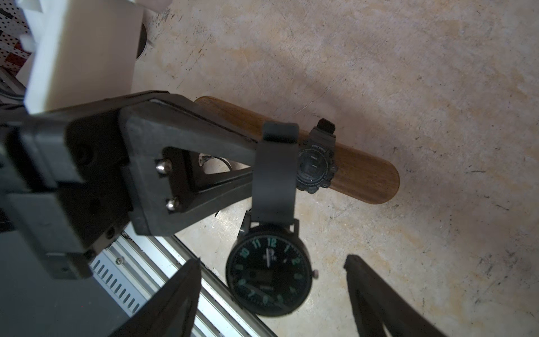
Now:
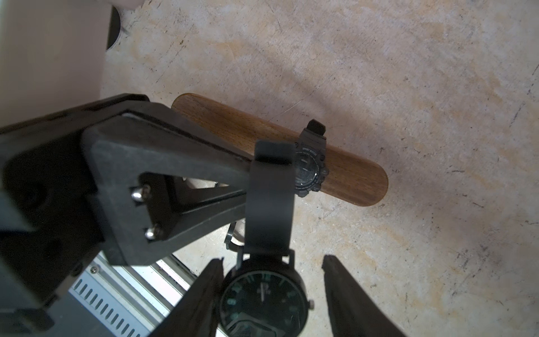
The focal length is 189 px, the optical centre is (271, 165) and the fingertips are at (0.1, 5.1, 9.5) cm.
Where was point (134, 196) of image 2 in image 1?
[158, 168]
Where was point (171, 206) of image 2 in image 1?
[189, 185]
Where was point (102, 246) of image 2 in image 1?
[130, 215]
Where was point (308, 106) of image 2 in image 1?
[319, 107]
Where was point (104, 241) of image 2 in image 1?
[133, 210]
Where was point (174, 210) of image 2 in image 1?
[191, 189]
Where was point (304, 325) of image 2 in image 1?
[307, 294]
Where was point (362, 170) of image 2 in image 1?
[372, 167]
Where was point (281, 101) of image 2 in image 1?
[292, 103]
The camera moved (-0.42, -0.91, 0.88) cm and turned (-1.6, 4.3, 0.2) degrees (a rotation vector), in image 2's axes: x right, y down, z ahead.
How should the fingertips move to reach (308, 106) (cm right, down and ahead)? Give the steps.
Same point in image 1: (319, 107)
Lens distortion: small
With the camera's turn undone = (319, 107) rotated by (1.6, -4.3, -0.2) degrees = (304, 102)
Parallax in x = 304 - 308 = -4 px, too small to triangulate
Estimated depth ~ 29.4 cm
Right of the camera ~ 5.8 cm
Down from the camera ~ -8.5 cm
Offset = (right, down, depth) - fingertips = (5.8, -8.5, 29.4) - (0.1, 5.1, 9.5) = (5.7, -13.6, 19.9) cm
Between the fingers? no
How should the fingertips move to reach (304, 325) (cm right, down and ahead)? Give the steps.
Same point in image 1: (307, 294)
Lens distortion: small
With the camera's turn undone = (307, 294) rotated by (1.6, -4.3, -0.2) degrees = (292, 285)
Parallax in y = 285 - 325 = -40 px
Pixels from centre = 285 - 165 = 120 px
Depth = (focal length * move down - pixels from centre * move ahead) / parallax = (189 * (-0.91) - 120 * 0.88) / (-40) = (-171.99 - 105.6) / (-40) = -277.59 / (-40) = 6.9 cm
Right of the camera ~ 1.2 cm
Down from the camera ~ 5.5 cm
Offset = (right, down, depth) - fingertips = (1.2, 5.5, 6.9) - (0.1, 5.1, 9.5) = (1.1, 0.4, -2.6) cm
Between the fingers? yes
